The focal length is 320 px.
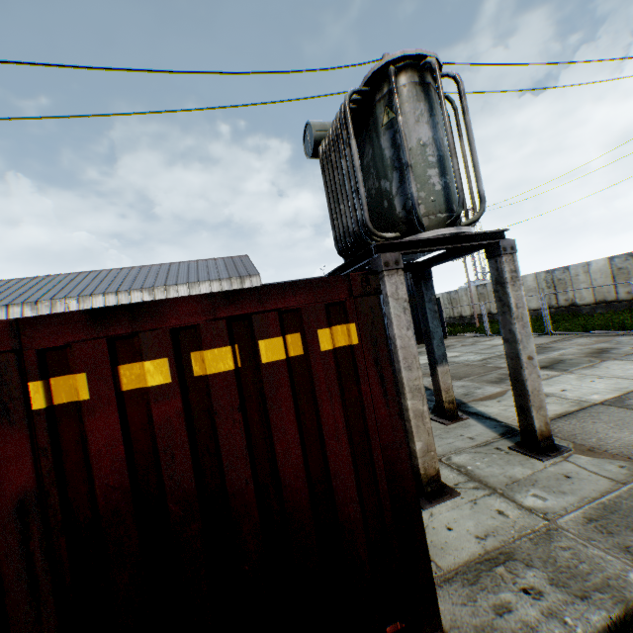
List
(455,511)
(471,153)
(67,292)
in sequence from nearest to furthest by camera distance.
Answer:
(455,511), (471,153), (67,292)

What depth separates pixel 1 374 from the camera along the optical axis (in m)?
1.80

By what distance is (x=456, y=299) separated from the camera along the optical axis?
3331 centimetres

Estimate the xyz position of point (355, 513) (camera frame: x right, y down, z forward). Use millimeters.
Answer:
(289, 1461, 2344)

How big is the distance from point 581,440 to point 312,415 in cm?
545

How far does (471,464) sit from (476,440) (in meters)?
0.94

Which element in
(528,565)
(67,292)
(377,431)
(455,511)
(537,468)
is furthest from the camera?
(67,292)

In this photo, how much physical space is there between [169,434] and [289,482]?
2.87 feet

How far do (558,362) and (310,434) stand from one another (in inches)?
453

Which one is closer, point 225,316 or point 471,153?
point 225,316

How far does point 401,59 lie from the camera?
4.87 meters

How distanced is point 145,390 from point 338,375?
1.31 m

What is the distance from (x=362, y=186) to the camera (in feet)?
16.6

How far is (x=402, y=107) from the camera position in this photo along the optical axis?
4965 mm

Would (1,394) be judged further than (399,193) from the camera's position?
No

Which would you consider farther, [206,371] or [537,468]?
[537,468]

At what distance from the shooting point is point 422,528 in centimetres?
247

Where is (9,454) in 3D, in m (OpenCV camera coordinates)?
(-1.73, 0.78, 1.78)

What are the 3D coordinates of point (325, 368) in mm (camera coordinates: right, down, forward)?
(70, 387, 2359)

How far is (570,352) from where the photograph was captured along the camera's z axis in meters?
11.6

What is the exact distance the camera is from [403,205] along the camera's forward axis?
5.07 m

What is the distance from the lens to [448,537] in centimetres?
362

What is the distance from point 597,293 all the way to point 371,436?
85.6 ft
